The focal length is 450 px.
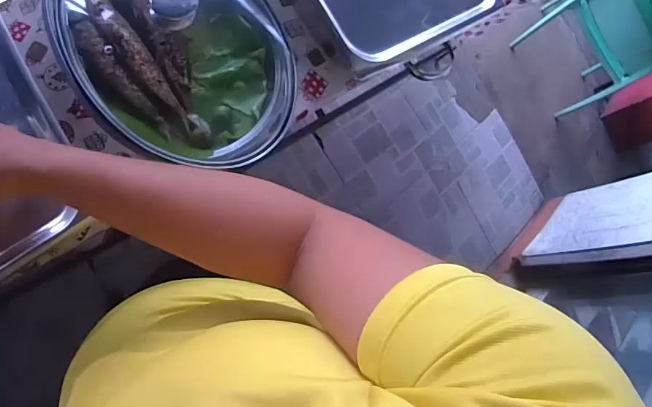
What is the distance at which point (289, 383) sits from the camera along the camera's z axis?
197 mm

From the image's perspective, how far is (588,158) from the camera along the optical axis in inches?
91.97

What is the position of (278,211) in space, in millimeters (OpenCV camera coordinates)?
(-31, 5, 297)

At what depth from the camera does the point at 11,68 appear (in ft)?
1.193

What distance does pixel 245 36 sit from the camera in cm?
51.9

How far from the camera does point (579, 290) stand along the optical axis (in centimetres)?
146.6

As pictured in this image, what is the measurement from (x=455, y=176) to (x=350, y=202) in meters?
0.485

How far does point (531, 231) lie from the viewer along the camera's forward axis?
5.907 feet

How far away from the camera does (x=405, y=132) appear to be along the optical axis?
166.4cm

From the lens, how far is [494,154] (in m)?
1.849

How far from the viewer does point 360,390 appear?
19.1 centimetres

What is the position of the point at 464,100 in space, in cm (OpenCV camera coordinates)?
(60.2, -41.2, 182.3)

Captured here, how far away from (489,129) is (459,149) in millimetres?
223

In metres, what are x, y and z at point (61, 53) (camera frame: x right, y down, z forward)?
(-0.275, -0.155, 0.395)
